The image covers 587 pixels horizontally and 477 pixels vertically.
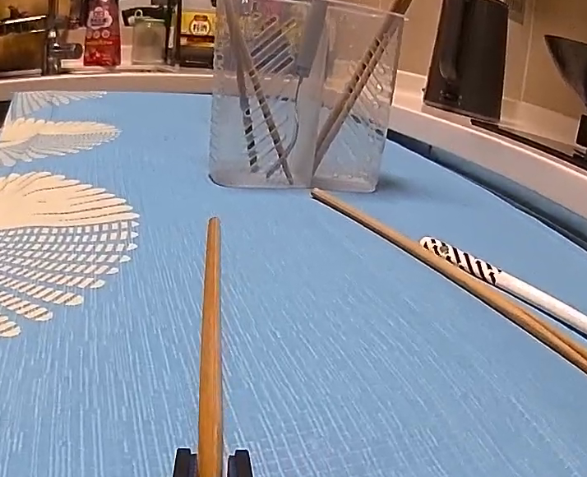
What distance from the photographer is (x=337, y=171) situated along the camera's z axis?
416mm

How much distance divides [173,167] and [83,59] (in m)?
1.113

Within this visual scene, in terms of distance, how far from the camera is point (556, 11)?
1050mm

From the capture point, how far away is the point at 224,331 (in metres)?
0.190

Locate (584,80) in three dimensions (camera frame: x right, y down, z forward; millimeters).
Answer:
(421, -245, 620)

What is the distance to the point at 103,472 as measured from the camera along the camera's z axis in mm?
113

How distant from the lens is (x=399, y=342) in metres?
0.198

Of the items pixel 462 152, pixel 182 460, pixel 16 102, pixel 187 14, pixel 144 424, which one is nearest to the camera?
pixel 182 460

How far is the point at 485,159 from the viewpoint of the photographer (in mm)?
563

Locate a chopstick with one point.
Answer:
(210, 379)

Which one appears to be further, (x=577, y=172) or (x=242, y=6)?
(x=577, y=172)

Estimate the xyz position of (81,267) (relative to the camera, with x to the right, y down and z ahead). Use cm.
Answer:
(-10.0, 1.2, 22.5)

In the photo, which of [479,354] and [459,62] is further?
[459,62]

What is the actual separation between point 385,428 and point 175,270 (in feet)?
0.424

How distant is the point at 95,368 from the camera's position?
0.509 ft

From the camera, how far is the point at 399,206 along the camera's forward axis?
15.73 inches

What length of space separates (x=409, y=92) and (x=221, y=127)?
3.181 ft

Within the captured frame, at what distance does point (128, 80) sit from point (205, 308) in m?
0.798
